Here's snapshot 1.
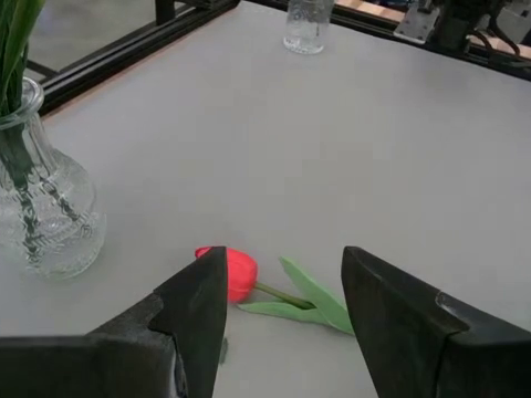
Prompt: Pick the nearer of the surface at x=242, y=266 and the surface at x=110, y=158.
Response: The surface at x=242, y=266.

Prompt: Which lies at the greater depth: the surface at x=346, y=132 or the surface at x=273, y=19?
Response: The surface at x=273, y=19.

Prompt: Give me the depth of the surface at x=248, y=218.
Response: Roughly 0.317 meters.

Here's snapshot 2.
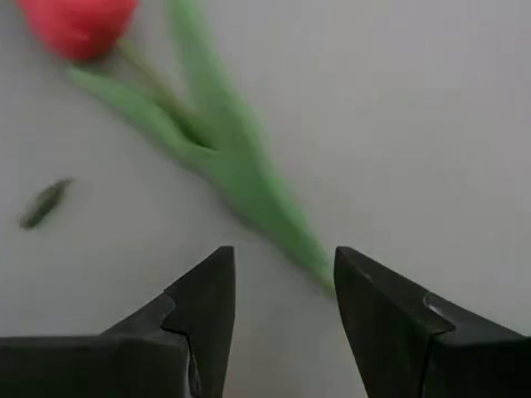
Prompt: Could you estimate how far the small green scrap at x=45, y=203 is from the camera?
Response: Roughly 0.108 meters.

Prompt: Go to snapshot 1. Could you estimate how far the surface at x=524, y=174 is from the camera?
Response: Roughly 0.403 meters.

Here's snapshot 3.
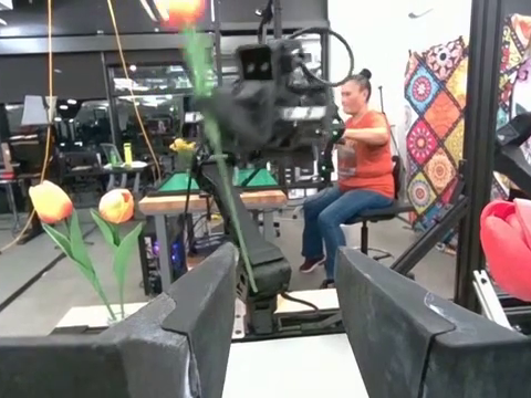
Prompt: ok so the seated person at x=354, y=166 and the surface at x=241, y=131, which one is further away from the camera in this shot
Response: The seated person at x=354, y=166.

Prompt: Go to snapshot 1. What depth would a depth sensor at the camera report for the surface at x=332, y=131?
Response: Roughly 0.416 meters.

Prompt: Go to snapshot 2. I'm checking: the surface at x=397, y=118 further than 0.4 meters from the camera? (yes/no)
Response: No.

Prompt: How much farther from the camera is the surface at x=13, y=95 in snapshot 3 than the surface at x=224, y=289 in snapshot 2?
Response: 3.518 meters.

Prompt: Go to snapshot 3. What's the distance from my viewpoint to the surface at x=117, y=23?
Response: Roughly 3.643 meters.

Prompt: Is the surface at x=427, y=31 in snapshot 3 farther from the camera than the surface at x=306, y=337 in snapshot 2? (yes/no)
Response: Yes.

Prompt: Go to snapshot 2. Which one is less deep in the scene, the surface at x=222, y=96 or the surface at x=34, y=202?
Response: The surface at x=34, y=202.

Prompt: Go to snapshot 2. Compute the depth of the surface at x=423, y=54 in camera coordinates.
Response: Roughly 0.174 meters.

